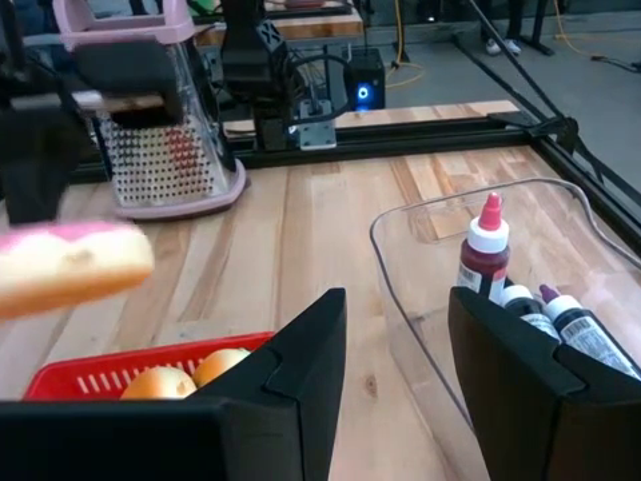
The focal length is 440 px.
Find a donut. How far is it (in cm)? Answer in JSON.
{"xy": [28, 271], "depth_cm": 16.7}
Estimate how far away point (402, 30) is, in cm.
402.2
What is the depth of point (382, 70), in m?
2.180
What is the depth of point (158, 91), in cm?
20.3
